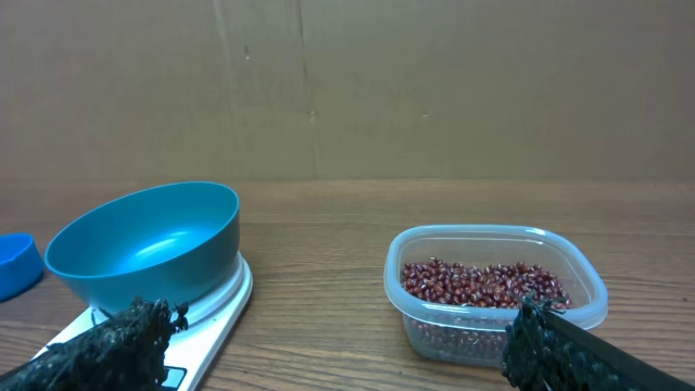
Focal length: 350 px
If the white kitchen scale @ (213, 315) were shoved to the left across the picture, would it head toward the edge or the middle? the edge
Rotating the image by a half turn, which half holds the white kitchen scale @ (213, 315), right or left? right
